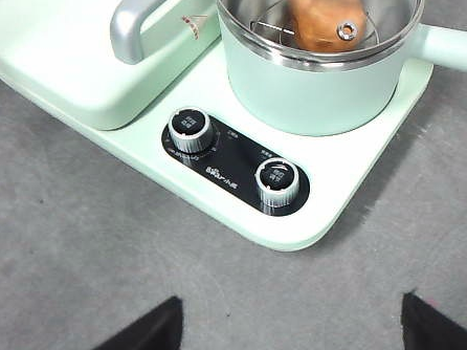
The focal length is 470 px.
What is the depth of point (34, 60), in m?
0.379
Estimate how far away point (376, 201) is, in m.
0.431
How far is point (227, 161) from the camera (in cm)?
37.5
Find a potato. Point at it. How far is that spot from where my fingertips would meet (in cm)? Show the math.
Where the fingertips would meet: at (294, 311), depth ≈ 12.3 cm
Potato: at (324, 11), depth ≈ 34.9 cm
Ahead = object depth − fingertip depth = 34.9 − 12.3 = 22.6 cm
Right of the fingertips ≈ 2.3 cm
Down from the fingertips ≈ -16.7 cm
Total distance = √(ahead² + right² + down²) = √(22.6² + 2.3² + (-16.7)²) = 28.2 cm
